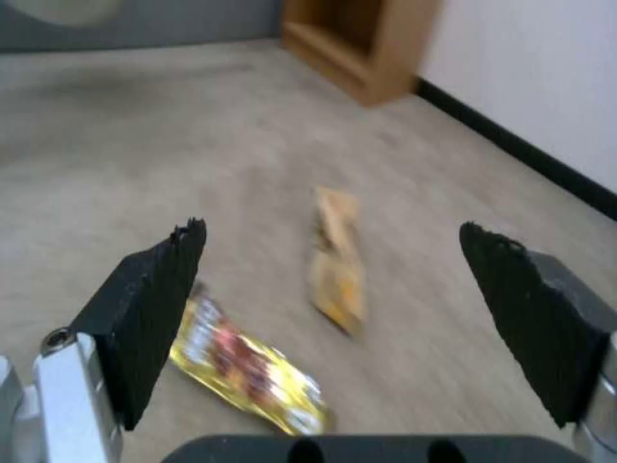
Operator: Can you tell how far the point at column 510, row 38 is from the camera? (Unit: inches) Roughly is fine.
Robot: 36in or so.
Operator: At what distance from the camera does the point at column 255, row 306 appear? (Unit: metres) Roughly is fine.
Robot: Close to 0.42m.
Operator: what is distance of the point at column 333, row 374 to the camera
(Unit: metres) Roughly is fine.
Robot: Roughly 0.38m.
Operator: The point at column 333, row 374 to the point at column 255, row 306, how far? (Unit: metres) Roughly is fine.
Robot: I'd say 0.12m.
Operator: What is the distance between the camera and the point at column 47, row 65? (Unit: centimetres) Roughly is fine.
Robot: Close to 68cm.
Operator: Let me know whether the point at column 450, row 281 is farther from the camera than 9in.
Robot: Yes
